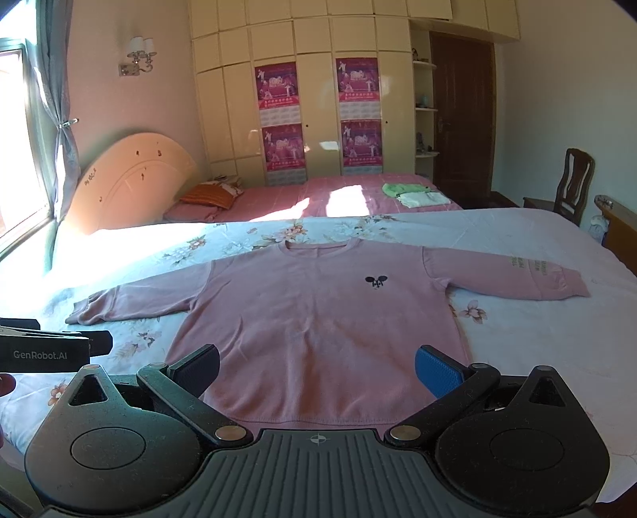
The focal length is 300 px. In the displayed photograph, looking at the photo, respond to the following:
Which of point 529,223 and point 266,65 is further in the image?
point 266,65

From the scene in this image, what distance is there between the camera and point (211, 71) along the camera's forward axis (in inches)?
88.43

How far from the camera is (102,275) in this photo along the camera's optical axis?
2.388 ft

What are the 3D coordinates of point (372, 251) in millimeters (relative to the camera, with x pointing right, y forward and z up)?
(129, 708, 60)

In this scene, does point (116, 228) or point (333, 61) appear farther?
point (333, 61)

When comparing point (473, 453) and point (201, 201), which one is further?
point (201, 201)

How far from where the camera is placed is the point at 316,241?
78.8 cm

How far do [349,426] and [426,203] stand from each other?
1559 millimetres

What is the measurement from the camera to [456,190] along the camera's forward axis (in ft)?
11.029

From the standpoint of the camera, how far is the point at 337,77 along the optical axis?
2.344m

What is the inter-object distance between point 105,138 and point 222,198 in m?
0.998

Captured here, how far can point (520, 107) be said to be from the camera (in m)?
2.378

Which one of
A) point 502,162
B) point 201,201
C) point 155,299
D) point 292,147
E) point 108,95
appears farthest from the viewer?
point 502,162

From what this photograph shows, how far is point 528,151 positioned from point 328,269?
10.577 feet

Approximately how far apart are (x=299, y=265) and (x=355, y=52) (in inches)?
101.67

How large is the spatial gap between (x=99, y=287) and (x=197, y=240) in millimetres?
340

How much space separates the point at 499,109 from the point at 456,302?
11.927 feet

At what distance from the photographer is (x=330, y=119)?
101.59 inches

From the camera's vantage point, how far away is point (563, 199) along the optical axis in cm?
200.1

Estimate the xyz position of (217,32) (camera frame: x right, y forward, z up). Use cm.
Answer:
(-98.3, 201.6, 234.2)

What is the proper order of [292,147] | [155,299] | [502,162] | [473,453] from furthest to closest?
[502,162] → [292,147] → [155,299] → [473,453]

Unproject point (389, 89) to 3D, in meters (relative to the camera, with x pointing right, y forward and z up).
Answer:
(0.676, 2.391, 1.792)

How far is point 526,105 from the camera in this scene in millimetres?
2253
